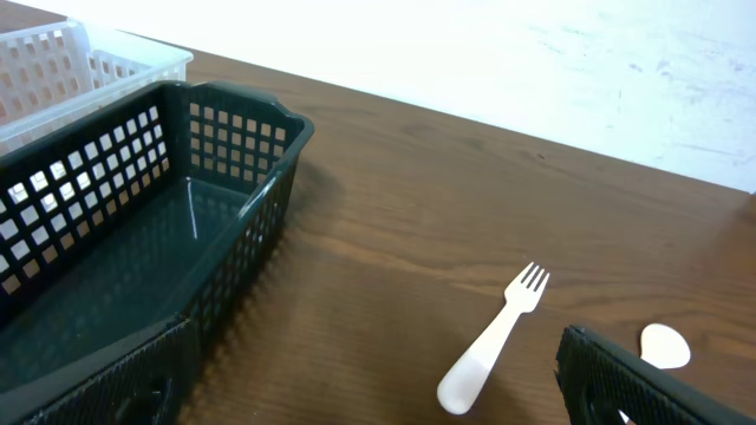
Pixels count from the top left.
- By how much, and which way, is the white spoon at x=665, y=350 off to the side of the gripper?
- 230 millimeters right
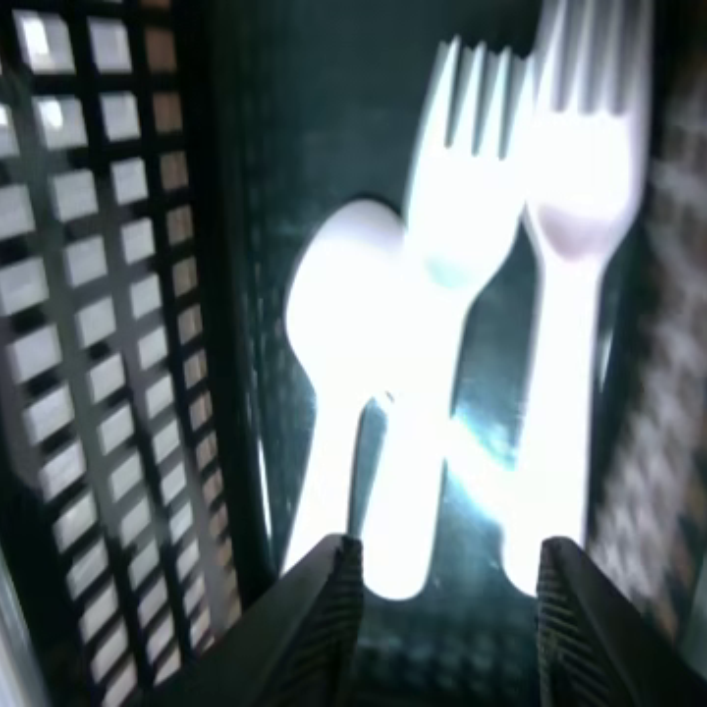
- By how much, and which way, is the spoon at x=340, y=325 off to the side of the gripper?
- 28 millimeters left
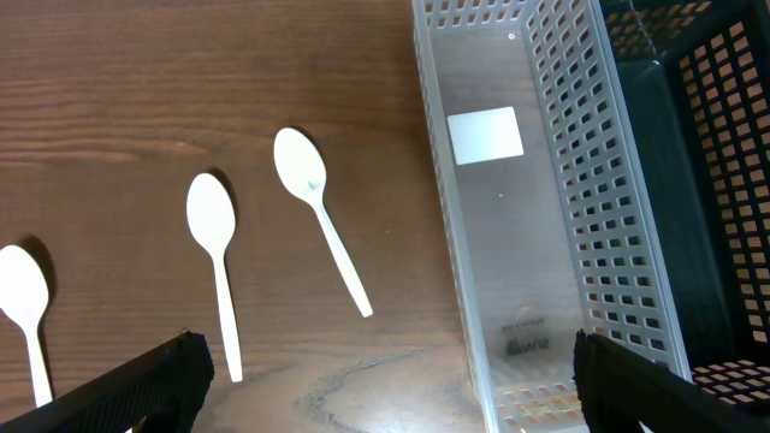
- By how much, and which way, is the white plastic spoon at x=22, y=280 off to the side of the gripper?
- 291 millimeters left
